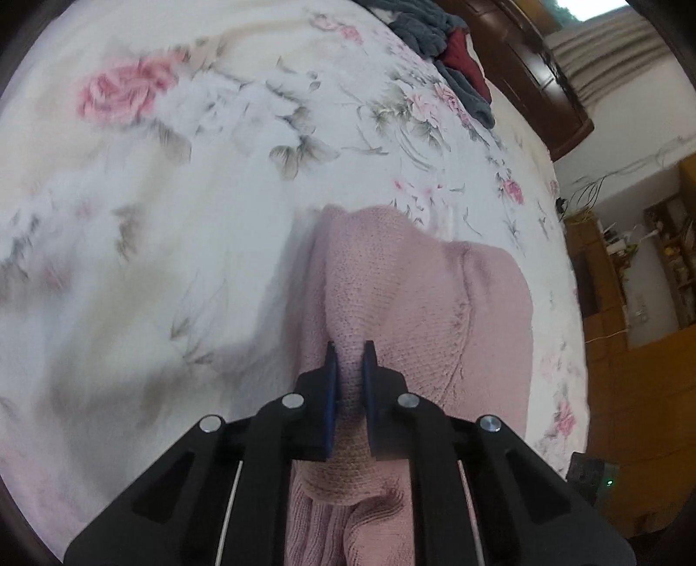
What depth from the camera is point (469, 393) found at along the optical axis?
0.14 meters

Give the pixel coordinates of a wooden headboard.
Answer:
(540, 79)

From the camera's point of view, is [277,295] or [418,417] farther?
[277,295]

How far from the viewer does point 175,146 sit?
12.7cm

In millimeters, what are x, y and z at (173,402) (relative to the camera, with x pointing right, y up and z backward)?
(-79, -52, -93)

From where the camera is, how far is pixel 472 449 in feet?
0.20

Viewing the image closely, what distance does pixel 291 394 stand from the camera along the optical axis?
7.8 centimetres

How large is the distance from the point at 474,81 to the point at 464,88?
0.346 ft

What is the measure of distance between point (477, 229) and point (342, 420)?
34.1 cm

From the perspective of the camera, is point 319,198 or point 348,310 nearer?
point 348,310

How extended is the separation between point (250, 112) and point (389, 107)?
0.22 meters

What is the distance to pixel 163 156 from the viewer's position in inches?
4.68

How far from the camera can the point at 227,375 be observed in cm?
11.3

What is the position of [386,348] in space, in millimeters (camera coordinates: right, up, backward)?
(18, -30, -125)

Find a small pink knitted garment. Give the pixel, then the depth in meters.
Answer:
(417, 296), 0.149 meters

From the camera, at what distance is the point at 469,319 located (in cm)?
16.0

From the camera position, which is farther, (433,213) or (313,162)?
(433,213)

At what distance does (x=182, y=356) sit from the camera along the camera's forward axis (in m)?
0.10

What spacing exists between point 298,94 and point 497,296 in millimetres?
260

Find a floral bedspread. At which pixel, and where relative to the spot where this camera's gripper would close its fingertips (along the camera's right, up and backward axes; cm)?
[174, 173], offset (-10.2, 10.1, 0.8)
